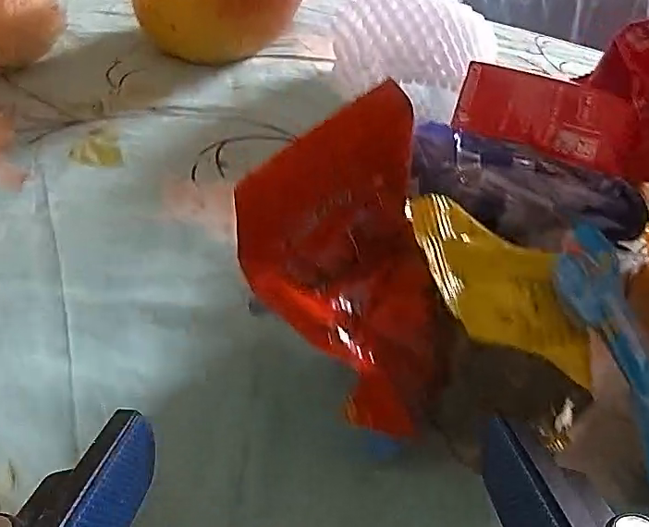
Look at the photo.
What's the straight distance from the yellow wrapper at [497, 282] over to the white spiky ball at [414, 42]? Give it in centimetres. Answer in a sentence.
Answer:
Going straight from the yellow wrapper at [497, 282] to the white spiky ball at [414, 42] covers 15 cm.
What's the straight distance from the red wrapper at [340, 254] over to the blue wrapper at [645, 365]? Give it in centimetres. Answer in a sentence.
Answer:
Going straight from the red wrapper at [340, 254] to the blue wrapper at [645, 365] covers 9 cm.
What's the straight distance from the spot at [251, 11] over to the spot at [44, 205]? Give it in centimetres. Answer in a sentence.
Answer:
Going straight from the spot at [251, 11] to the spot at [44, 205] covers 13 cm.
